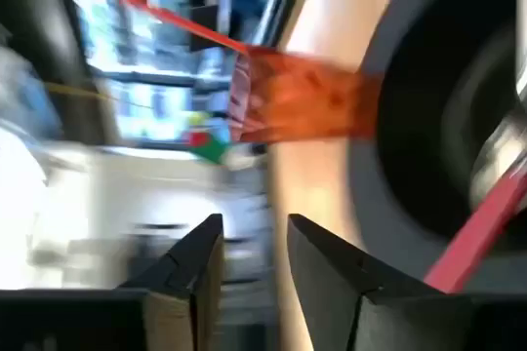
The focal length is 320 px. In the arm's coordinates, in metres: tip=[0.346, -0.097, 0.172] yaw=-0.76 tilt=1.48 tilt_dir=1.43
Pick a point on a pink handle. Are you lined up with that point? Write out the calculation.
Pink handle: at (484, 234)
Where the gripper would land, going straight down: right of the image
Error right in the image ≈ -0.025 m
Error up in the image ≈ 0.019 m
Image right, in the arm's axes = (cos(yaw), sin(yaw)) = (cos(-0.76), sin(-0.76)) = (0.725, -0.689)
Image up, in the arm's axes = (-sin(yaw), cos(yaw)) = (0.689, 0.725)
Move = error right × image right + error up × image up = -0.025 × (0.725, -0.689) + 0.019 × (0.689, 0.725) = (-0.005, 0.031) m
Goal = tip + move = (0.346, -0.097) + (-0.005, 0.031) = (0.341, -0.066) m
Length of the move = √((-0.005)² + 0.031²) = 0.031 m
Lined up (within 0.02 m)? 0.031 ≥ 0.02, so no
